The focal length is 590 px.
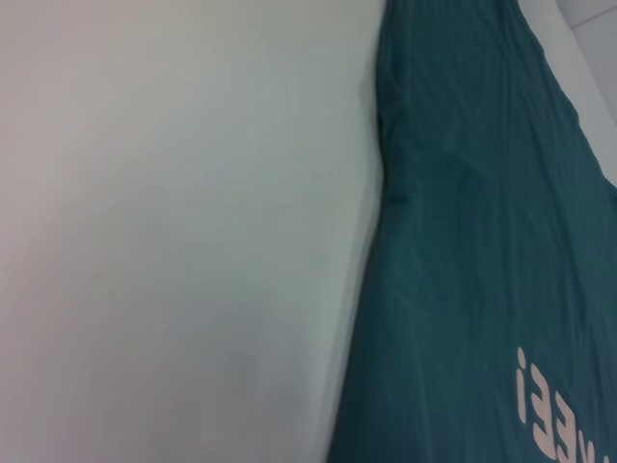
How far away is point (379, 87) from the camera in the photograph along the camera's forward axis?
31.6cm

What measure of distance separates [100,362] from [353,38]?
0.227 meters

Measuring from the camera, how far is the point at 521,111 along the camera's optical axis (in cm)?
53.4

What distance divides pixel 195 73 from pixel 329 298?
97mm

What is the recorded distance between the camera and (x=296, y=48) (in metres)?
0.262

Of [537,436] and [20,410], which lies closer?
[20,410]

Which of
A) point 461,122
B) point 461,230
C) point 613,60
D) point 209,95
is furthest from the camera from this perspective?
point 613,60

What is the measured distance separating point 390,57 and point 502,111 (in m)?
0.191

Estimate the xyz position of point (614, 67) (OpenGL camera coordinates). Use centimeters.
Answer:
(51.4, 27.7, -97.6)

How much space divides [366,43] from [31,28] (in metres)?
0.204

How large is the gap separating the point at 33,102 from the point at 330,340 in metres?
0.129

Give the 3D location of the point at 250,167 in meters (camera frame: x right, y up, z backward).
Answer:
(-0.019, 0.025, -0.213)

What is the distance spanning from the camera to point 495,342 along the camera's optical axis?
33.2cm

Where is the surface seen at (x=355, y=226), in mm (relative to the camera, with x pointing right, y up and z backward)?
(23, 4, -260)

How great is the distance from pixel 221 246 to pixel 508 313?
0.236m

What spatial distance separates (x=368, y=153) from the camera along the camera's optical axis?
289mm

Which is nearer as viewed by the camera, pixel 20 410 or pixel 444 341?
pixel 20 410

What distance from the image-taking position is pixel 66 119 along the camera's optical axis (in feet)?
0.515

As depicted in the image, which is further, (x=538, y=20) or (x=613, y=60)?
(x=613, y=60)

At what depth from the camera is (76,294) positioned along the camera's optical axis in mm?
145

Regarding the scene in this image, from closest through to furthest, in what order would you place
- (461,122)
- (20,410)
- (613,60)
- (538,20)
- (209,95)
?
(20,410) < (209,95) < (461,122) < (538,20) < (613,60)

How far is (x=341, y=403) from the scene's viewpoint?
21.5 cm

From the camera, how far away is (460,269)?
32.2cm
